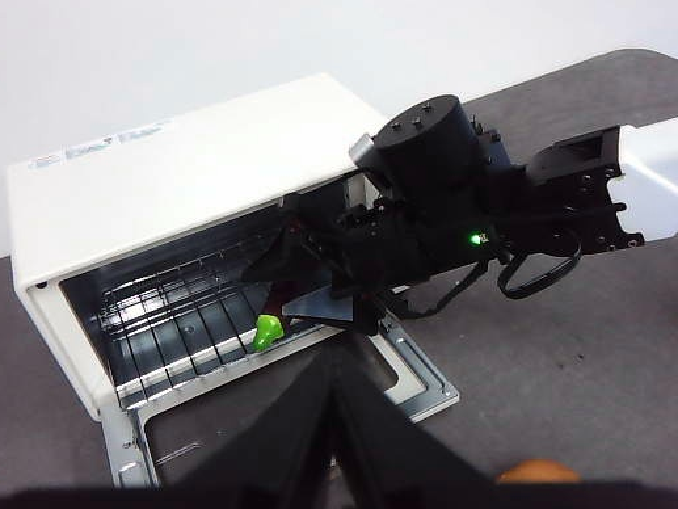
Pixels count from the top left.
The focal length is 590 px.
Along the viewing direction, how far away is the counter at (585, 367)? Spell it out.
five hundred eighty-four millimetres
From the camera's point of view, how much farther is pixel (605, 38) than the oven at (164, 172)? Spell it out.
five hundred sixty-five millimetres
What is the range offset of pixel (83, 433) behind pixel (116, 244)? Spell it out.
one hundred eighteen millimetres
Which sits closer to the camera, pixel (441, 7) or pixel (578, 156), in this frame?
pixel (578, 156)
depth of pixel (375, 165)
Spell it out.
four hundred eighteen millimetres
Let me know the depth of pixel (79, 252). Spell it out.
four hundred sixty-one millimetres
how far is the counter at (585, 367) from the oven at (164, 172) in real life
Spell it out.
four hundred forty-two millimetres
